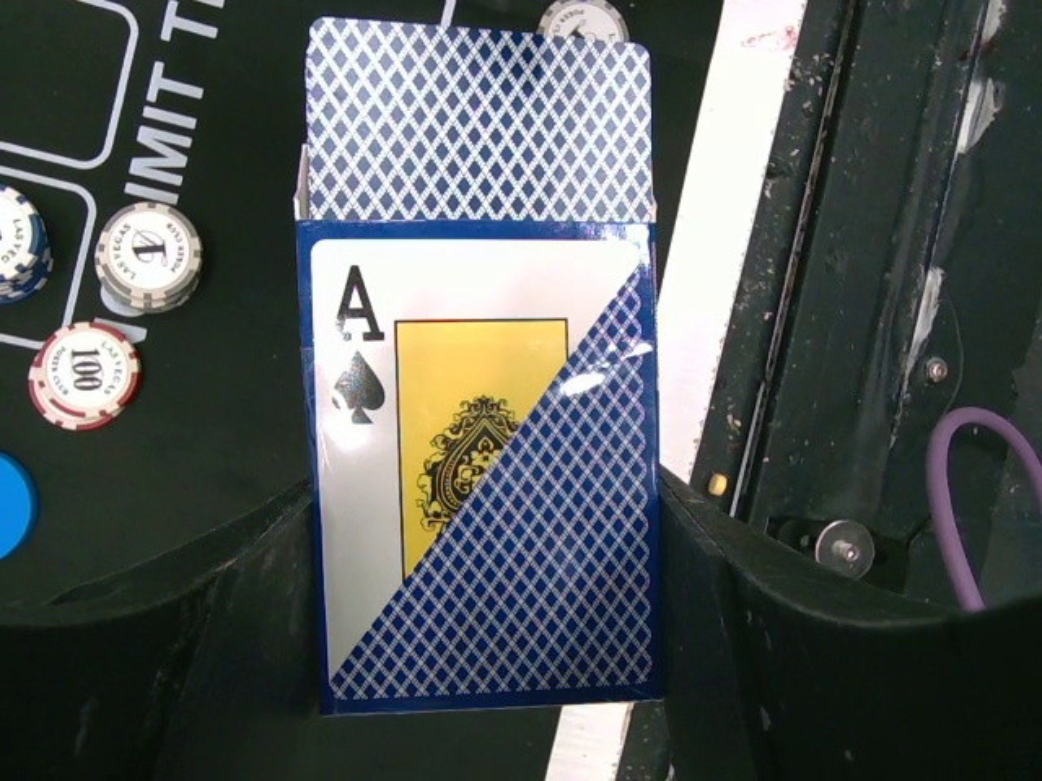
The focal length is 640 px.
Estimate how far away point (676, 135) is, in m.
0.30
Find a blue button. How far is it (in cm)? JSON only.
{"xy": [5, 505], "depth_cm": 26.2}
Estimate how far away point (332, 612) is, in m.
0.11
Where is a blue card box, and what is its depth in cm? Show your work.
Position in the image: (538, 651)
Edges: (304, 367), (655, 362)
Size in the image = √((655 - 304)² + (367 - 362)²) = 351 px
True size ≈ 6.3 cm
Distance from the camera = focal length × true size / size in the image = 640 × 6.3 / 351 = 11.5 cm
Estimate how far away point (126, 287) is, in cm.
25.9
